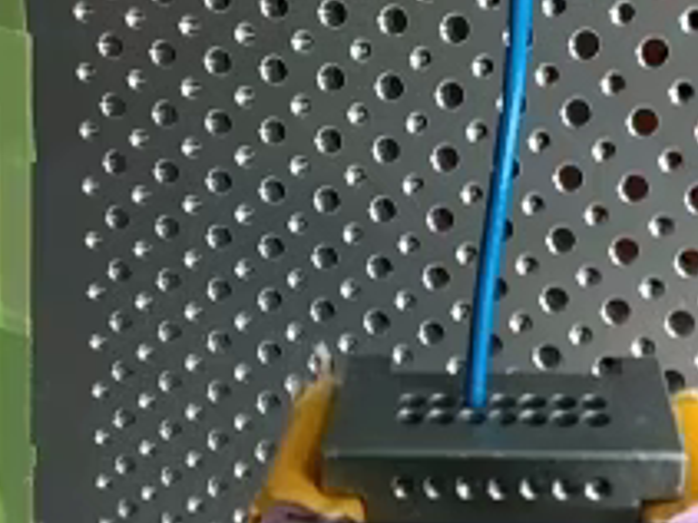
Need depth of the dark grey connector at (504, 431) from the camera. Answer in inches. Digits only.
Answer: 4.2
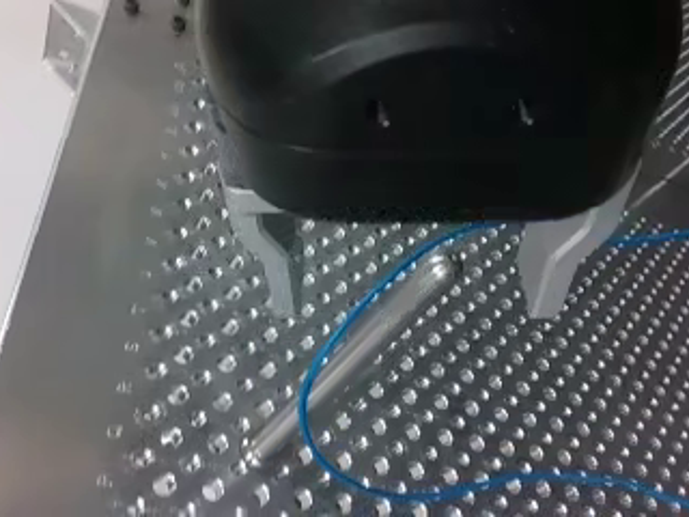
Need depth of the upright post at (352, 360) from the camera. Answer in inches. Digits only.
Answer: 8.5
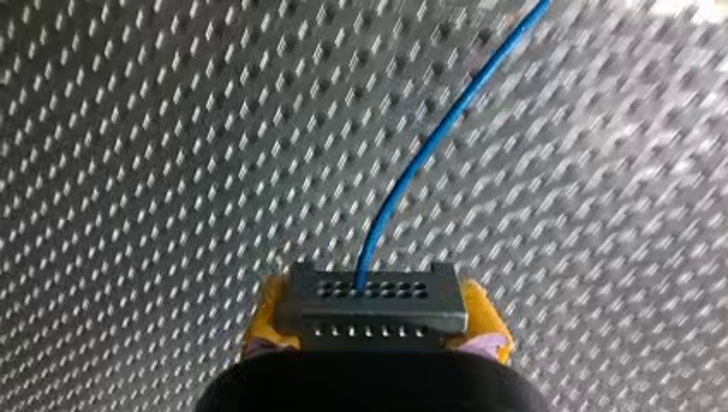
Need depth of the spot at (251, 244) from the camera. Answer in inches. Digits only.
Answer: 13.6
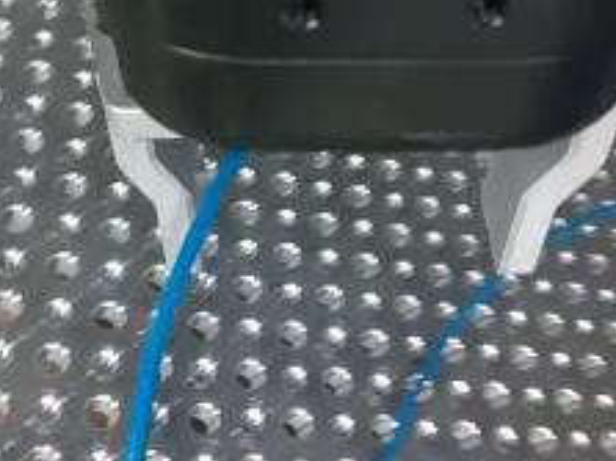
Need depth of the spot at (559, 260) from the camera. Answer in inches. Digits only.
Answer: 12.6
